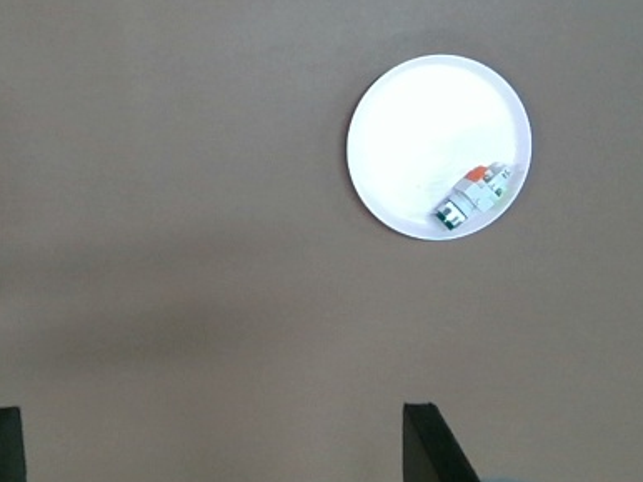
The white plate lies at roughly 653 millimetres from the camera.
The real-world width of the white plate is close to 184 millimetres.
